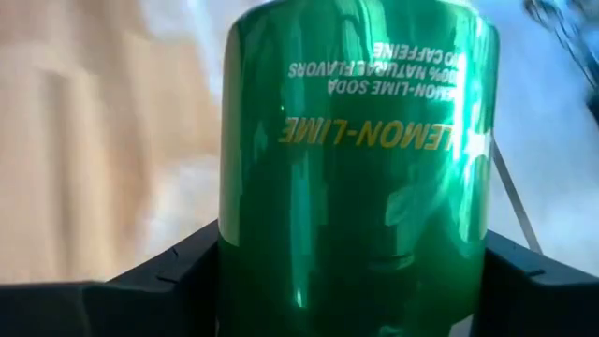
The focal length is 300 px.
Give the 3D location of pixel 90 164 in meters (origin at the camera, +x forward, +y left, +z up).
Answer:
(0.316, 0.225, 0.005)

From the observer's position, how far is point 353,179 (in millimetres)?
62

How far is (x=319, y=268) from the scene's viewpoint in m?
0.063

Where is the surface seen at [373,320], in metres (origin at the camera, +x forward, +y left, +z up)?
(0.062, -0.014, -0.031)

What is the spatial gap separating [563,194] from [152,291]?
2.293 m

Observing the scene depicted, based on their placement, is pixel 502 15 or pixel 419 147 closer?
pixel 419 147

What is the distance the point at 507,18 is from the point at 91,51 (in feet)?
8.469

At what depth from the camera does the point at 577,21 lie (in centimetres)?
234.4

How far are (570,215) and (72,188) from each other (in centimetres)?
226.4

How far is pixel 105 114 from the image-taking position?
33.4cm

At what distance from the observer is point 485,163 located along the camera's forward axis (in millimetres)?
69

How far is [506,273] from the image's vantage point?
0.207ft

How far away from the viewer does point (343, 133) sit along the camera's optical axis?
0.062m

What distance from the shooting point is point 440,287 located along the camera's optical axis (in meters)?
0.063

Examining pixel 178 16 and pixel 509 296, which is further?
pixel 178 16

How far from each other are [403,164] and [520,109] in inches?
88.57

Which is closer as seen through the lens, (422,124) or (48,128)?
(422,124)
